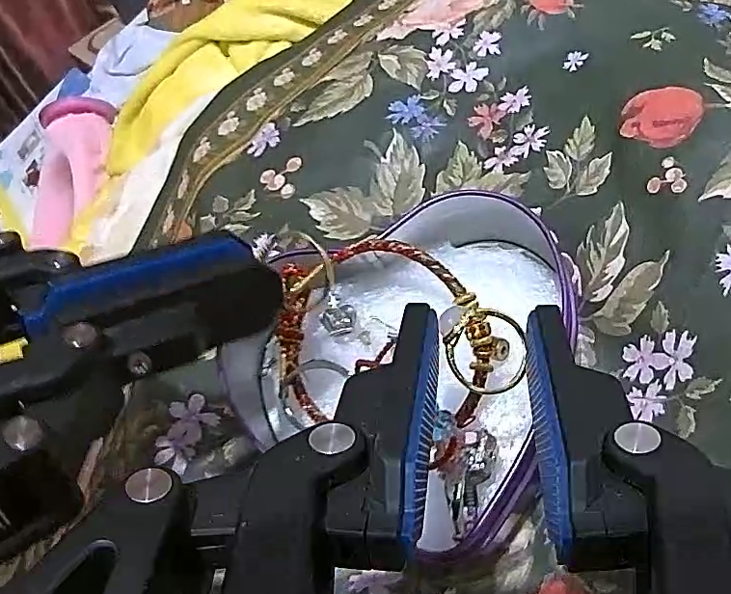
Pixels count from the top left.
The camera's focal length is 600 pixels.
foreground pick, the spot at [26, 57] vs the spot at [343, 40]: the spot at [343, 40]
Euclidean the spot at [343, 40]–the spot at [400, 338]: 21.3 cm
depth at the spot at [254, 116]: 26.7 cm
